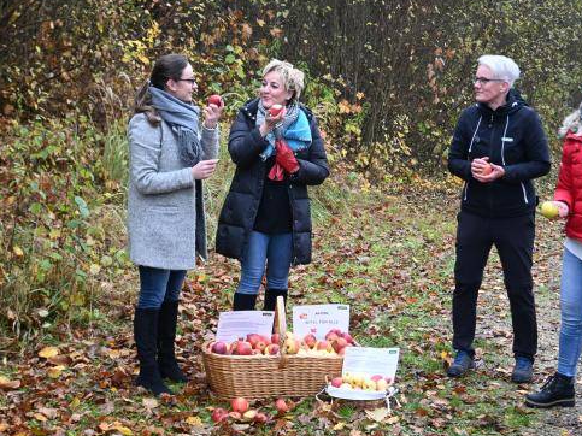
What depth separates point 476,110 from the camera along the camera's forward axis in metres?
5.64

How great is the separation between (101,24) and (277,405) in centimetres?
638

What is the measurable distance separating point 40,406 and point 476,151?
119 inches

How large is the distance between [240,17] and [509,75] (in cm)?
837

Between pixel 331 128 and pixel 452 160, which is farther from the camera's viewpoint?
pixel 331 128

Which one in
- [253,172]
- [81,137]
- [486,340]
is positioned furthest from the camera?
[81,137]

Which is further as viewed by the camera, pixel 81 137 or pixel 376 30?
pixel 376 30

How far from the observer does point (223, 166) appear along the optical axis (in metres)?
10.4

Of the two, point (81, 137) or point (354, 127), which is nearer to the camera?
point (81, 137)

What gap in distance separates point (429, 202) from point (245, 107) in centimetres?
880

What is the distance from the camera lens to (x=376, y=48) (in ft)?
47.1

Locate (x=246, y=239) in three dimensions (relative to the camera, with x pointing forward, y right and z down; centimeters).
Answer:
(546, -27, 13)

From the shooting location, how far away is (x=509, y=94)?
18.3 feet

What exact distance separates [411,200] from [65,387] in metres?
9.34

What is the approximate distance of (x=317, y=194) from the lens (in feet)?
38.3

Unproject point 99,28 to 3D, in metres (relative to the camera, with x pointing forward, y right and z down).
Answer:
(10.15, -2.18, -2.16)

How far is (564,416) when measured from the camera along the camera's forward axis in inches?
205

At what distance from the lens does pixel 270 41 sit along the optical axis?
1368 centimetres

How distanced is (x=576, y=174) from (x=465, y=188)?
775 mm

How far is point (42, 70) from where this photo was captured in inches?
388

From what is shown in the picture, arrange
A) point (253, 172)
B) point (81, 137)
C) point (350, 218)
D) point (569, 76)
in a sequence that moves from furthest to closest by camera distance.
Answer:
point (569, 76) → point (350, 218) → point (81, 137) → point (253, 172)

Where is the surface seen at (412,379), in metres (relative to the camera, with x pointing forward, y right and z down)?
(5.83, 0.80, 1.06)

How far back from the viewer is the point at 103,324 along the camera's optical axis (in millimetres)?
6656
